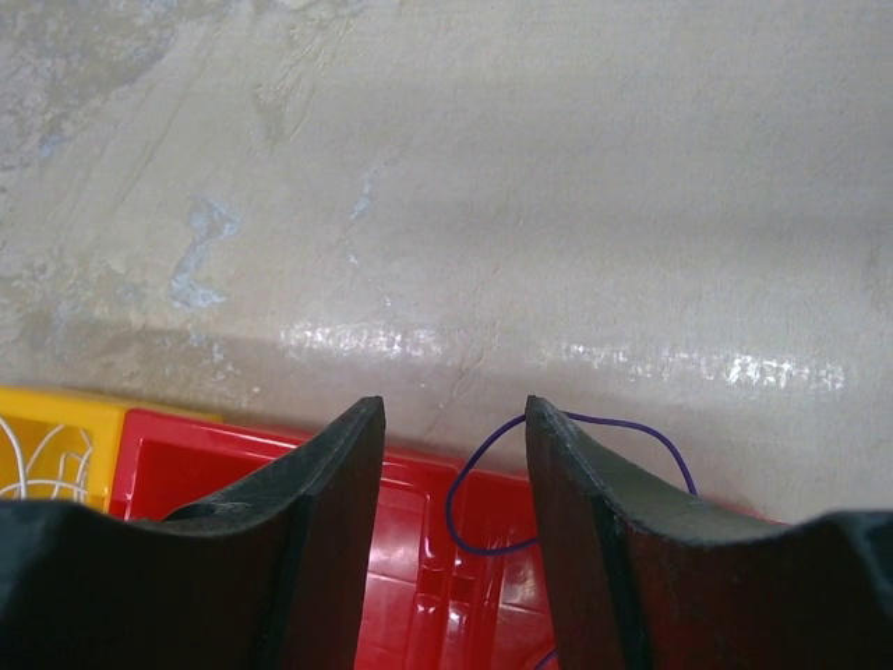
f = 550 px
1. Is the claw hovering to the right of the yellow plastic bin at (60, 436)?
yes
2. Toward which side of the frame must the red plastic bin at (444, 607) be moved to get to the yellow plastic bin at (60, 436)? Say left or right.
left
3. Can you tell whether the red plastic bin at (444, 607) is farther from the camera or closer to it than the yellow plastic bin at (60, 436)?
closer
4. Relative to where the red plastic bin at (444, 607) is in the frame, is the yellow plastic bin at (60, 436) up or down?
up
